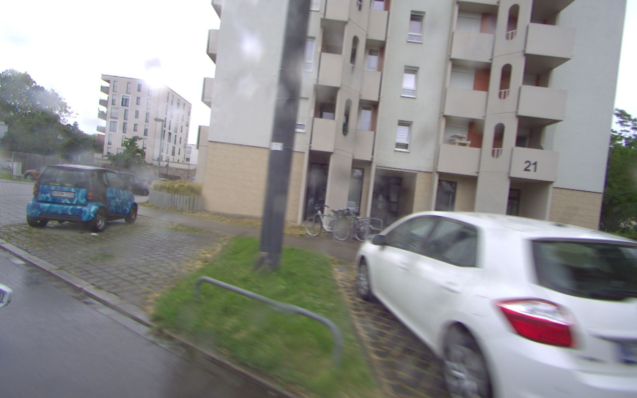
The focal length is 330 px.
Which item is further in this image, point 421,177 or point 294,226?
point 421,177

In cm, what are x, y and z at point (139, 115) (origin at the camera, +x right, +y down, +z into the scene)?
(-4031, -1972, 7297)

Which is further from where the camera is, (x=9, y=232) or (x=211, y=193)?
(x=211, y=193)

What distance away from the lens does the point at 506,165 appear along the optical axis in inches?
584

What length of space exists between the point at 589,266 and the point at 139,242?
7832 mm

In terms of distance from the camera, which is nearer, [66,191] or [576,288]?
[576,288]

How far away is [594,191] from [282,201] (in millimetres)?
18272

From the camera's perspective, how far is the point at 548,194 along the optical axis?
14.8 metres

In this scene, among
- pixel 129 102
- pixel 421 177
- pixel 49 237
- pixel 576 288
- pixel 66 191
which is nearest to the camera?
pixel 576 288

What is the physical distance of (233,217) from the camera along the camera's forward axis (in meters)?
14.1

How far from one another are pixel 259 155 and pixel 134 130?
71.5 metres

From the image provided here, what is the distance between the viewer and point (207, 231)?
9.89m

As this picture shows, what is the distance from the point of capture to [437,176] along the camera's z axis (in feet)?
52.3

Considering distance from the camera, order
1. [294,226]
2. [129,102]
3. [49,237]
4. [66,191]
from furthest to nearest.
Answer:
[129,102]
[294,226]
[66,191]
[49,237]

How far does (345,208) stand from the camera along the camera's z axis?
14.7 m

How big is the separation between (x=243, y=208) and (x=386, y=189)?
890 cm

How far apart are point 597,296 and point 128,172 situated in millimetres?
49058

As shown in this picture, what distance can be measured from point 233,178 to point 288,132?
10.2 metres

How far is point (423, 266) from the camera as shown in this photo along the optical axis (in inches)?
134

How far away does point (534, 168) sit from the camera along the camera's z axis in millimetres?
14526

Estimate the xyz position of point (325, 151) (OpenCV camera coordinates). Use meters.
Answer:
(0.25, -2.27, 13.67)

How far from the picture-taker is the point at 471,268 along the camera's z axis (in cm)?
295

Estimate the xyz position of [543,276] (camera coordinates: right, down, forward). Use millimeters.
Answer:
(1539, 456, 2254)
